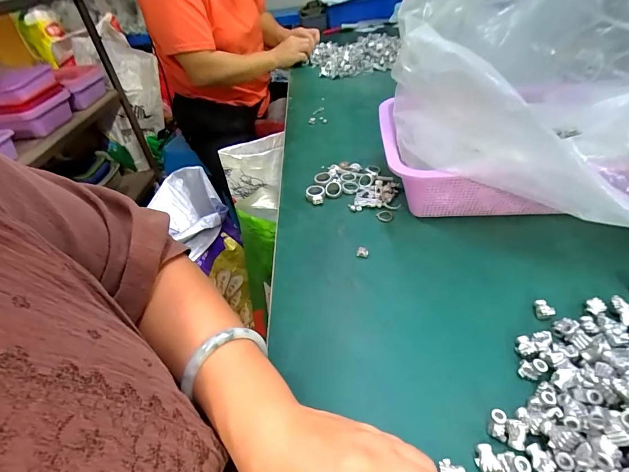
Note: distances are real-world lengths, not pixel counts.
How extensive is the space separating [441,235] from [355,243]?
9.7cm

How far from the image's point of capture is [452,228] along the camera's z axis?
0.395 metres

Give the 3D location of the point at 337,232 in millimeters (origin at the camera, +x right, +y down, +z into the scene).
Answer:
(28, -4, 412)

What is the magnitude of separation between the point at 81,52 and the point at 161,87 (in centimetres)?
29.4

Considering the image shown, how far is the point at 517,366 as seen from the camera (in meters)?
0.269

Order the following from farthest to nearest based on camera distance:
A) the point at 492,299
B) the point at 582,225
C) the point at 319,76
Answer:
1. the point at 319,76
2. the point at 582,225
3. the point at 492,299

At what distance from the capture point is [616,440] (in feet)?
0.653

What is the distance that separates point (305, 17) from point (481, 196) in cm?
119.8

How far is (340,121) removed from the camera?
674 mm

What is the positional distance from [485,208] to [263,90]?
2.892 feet

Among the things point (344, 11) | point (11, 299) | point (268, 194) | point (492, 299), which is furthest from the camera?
point (344, 11)

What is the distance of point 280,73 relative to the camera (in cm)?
97.1

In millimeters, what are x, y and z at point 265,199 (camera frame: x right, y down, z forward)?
(-99, -73, 681)

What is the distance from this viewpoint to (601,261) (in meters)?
0.344

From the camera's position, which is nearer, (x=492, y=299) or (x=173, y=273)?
(x=173, y=273)

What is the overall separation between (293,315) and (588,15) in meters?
0.627

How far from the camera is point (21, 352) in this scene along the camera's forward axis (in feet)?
0.440

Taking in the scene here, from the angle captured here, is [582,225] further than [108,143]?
No

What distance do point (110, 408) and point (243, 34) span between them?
100.7 cm

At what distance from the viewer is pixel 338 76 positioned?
2.696 feet

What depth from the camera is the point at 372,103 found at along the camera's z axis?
26.31 inches

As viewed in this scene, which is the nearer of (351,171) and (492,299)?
(492,299)

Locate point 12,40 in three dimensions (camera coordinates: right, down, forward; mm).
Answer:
(-1138, -735, 1278)
